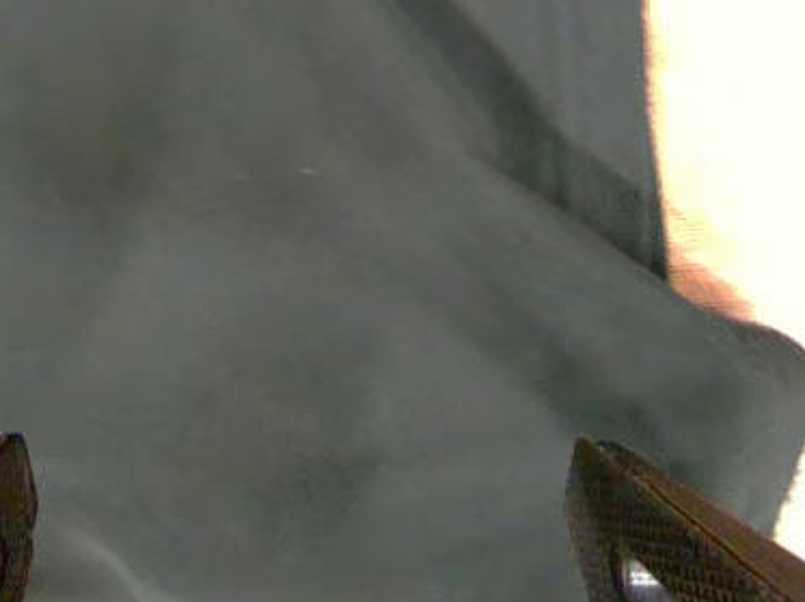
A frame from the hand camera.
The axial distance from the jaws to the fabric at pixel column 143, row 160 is 0.10 meters.
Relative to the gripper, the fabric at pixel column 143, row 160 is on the left.
